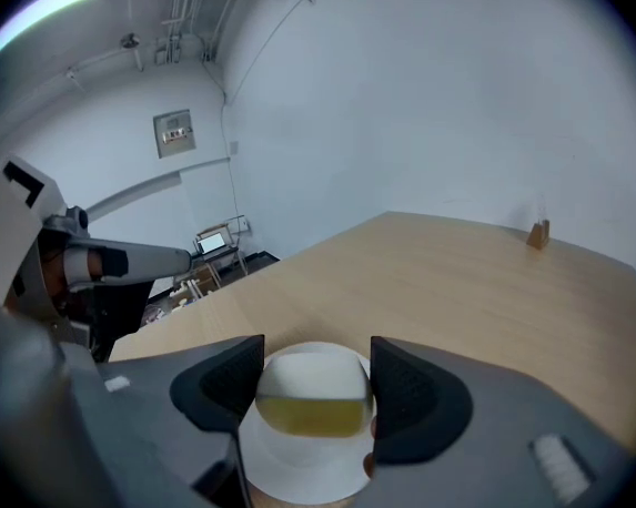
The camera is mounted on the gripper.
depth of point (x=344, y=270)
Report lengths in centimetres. around 32.3 centimeters
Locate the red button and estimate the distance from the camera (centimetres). I'd need a view that shows the red button, and this one doesn't.
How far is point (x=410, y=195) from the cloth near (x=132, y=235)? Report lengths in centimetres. I can't see the cloth here.
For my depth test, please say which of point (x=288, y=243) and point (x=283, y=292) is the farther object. point (x=288, y=243)
